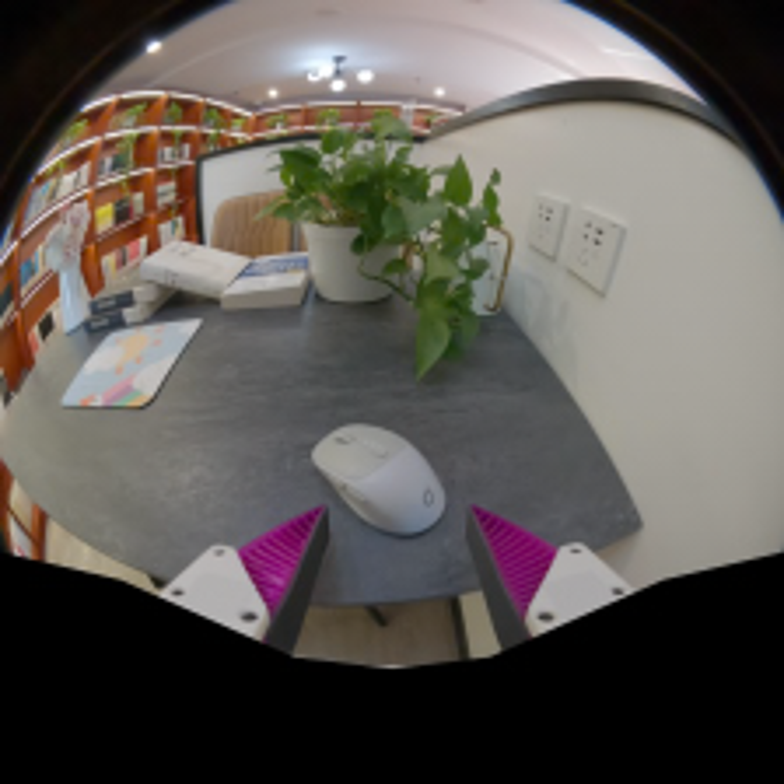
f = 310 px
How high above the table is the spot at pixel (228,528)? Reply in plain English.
It's 0.0 cm up.
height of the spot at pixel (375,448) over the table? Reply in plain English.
Its height is 3.5 cm.
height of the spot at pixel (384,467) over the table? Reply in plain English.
Its height is 3.7 cm.
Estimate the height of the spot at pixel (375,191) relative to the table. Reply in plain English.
Its height is 18.2 cm.
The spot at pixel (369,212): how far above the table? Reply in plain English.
Its height is 15.4 cm.
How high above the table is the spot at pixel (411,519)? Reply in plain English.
Its height is 1.9 cm.
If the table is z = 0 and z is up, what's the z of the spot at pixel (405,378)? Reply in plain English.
It's 0.0 cm up.
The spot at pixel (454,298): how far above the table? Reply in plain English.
It's 7.3 cm up.
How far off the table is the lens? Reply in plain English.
The camera is at 20.8 cm.
